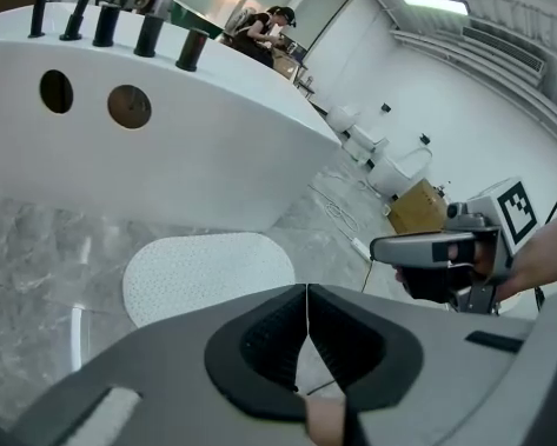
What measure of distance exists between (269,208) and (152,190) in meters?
0.434

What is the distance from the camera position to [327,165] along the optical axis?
191.4cm

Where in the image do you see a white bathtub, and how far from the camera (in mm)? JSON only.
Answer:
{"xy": [158, 159], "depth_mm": 426}

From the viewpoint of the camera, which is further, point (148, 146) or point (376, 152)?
point (376, 152)

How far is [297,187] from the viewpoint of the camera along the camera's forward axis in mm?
670

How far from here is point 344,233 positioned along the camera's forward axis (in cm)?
129.0

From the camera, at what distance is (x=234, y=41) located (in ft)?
4.601

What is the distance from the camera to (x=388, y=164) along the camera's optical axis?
2143mm

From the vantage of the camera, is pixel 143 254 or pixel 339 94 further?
pixel 339 94

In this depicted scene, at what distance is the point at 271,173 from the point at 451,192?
9.225 feet

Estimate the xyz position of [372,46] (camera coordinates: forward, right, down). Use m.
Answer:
(2.311, 1.884, -3.686)

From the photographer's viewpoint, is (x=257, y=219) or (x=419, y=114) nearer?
(x=257, y=219)

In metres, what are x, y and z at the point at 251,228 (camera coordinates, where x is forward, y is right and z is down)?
(0.855, -0.129, 0.029)

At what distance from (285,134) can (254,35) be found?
201.4 cm

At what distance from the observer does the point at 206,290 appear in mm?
629

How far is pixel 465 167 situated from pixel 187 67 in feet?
10.467

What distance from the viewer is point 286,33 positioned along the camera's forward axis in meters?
2.209

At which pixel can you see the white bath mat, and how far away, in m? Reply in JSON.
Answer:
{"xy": [205, 273], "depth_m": 0.660}

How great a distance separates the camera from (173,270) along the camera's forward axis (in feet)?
1.985
